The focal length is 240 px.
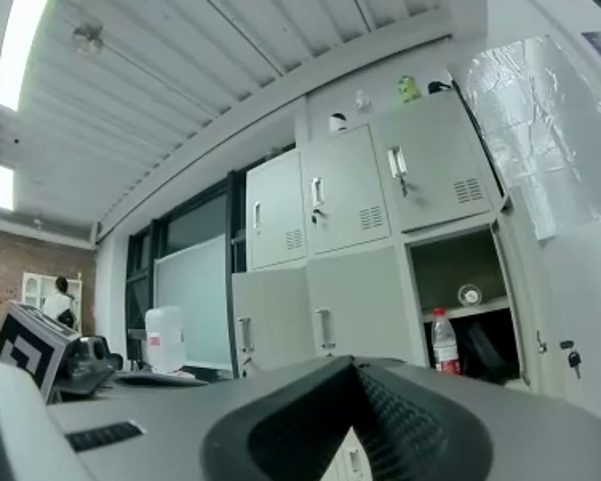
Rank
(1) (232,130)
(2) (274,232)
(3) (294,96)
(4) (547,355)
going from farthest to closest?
(1) (232,130), (3) (294,96), (2) (274,232), (4) (547,355)

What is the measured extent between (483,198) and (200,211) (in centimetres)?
278.6

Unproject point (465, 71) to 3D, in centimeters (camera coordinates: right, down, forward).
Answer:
(51.2, -56.6, 56.8)

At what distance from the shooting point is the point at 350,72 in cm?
142.9

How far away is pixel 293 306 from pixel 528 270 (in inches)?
24.87

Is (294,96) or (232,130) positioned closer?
(294,96)

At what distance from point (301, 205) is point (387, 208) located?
31.7 centimetres

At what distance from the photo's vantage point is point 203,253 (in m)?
2.48

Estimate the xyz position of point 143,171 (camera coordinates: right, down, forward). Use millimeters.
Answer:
(-1907, -798, 2698)

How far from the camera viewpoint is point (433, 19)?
101.1 centimetres

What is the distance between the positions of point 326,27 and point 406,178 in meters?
1.37

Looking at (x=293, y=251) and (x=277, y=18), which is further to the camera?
(x=277, y=18)

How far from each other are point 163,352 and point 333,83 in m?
2.19

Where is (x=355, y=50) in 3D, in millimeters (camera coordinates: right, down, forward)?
(305, -1246, 1301)

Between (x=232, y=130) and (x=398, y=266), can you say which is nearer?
(x=398, y=266)

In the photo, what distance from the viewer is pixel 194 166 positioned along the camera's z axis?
2.28m

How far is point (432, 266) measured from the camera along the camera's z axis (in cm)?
92.5

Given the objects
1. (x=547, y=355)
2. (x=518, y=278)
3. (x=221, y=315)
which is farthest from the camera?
(x=221, y=315)

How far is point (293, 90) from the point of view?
1.58 meters

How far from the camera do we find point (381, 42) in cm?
120.2

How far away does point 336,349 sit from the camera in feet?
2.03

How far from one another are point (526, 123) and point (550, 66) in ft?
0.87

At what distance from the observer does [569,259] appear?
1.185 ft
